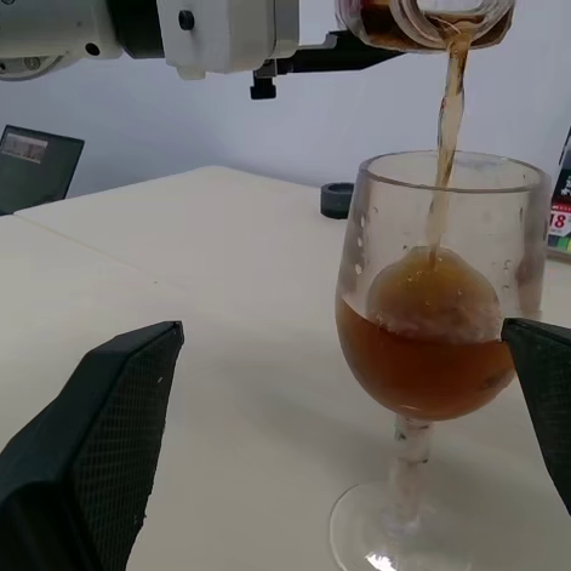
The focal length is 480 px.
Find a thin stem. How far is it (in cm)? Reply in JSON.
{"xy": [405, 481], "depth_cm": 24.0}
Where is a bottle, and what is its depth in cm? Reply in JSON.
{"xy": [400, 21], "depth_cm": 15.4}
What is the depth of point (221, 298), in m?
0.447
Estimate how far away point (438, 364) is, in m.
0.158
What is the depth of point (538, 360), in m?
0.090
